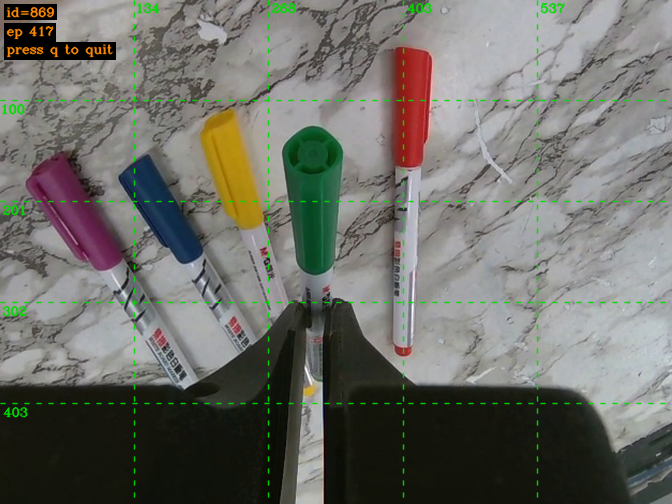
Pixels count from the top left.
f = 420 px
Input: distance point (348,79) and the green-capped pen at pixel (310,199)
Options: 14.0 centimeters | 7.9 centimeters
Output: 7.9 centimeters
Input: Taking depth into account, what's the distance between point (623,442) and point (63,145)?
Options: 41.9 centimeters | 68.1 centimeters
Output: 41.9 centimeters
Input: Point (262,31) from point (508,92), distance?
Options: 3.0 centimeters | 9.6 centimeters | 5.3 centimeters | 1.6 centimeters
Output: 9.6 centimeters
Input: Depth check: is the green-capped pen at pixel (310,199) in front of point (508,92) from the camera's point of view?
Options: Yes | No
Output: Yes
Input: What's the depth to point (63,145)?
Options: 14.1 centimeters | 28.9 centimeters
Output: 14.1 centimeters
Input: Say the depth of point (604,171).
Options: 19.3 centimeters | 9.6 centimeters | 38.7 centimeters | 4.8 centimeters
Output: 19.3 centimeters
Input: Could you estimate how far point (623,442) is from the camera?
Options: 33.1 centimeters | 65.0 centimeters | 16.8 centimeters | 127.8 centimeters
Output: 33.1 centimeters
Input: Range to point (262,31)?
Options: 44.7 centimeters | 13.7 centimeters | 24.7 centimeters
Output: 13.7 centimeters
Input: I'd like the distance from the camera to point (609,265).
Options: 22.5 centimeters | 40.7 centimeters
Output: 22.5 centimeters
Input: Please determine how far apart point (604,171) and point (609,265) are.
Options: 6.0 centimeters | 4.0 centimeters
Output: 6.0 centimeters
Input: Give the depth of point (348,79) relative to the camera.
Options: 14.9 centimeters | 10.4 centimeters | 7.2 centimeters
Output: 14.9 centimeters
